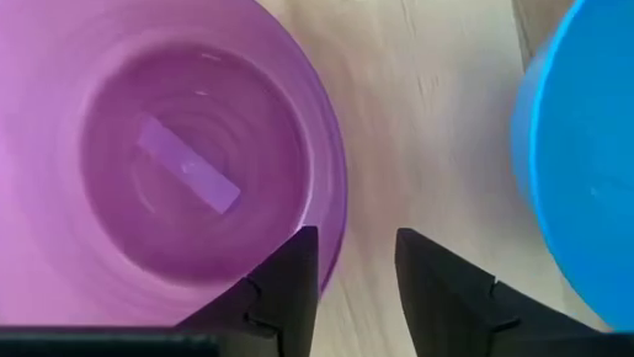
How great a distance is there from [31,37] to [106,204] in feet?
0.19

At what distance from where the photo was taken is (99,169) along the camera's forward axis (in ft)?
0.47

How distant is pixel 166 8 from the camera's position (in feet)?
0.42

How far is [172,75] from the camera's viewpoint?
0.452 ft

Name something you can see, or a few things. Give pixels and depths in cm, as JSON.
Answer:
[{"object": "blue bowl", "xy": [617, 143], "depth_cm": 13.1}]

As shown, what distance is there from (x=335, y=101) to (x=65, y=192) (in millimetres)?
99

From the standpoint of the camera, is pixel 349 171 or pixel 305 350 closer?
pixel 305 350

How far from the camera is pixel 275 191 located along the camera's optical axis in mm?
143

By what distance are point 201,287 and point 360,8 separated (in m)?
0.12

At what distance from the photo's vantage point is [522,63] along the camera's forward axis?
133mm

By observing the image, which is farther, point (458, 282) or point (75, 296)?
point (75, 296)

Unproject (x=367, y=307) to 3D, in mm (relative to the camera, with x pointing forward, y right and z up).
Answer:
(151, 19, -49)

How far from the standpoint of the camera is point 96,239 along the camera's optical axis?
143mm

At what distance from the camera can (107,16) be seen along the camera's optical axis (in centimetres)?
12.8

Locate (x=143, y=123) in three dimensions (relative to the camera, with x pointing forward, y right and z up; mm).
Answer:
(142, -61, 19)

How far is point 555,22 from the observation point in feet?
0.43

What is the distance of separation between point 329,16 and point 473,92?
56mm
